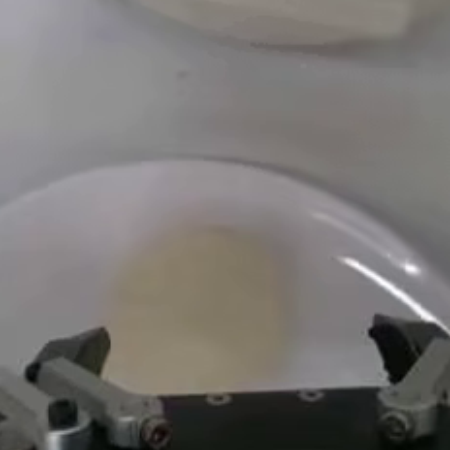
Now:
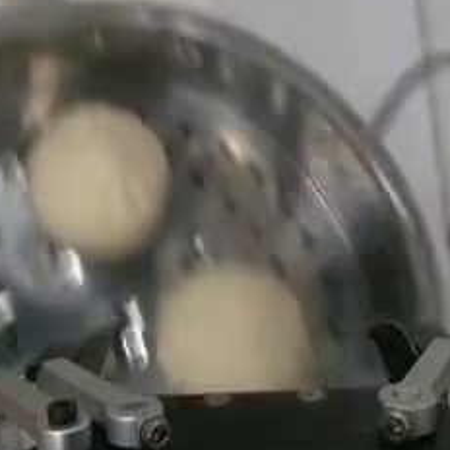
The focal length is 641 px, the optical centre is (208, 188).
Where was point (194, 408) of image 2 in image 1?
on the gripper
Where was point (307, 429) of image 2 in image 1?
on the gripper
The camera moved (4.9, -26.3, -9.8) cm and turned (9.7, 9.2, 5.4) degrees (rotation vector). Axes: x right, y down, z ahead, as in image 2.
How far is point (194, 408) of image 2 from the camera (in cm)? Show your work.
In image 1: it moves with the camera, so can't triangulate
Depth by eye ≈ 16.3 cm
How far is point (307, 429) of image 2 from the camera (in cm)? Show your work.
In image 1: it moves with the camera, so can't triangulate
Depth by eye ≈ 15.2 cm
